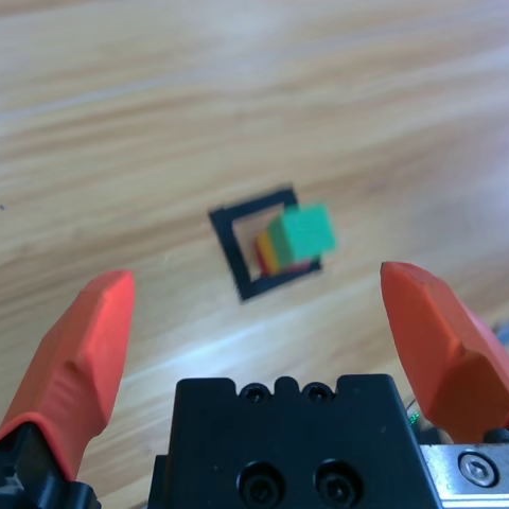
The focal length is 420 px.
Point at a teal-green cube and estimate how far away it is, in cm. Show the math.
Pixel: (302, 233)
Endpoints: (271, 242), (331, 223)
Size in pixels = √((331 - 271)² + (242 - 223)²) = 63 px
True size ≈ 5.6 cm
Depth = focal length × true size / size in pixels = 420 × 5.6 / 63 = 37.3 cm
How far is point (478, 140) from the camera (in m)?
0.539
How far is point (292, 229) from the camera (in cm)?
36.0
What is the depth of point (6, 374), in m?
0.375
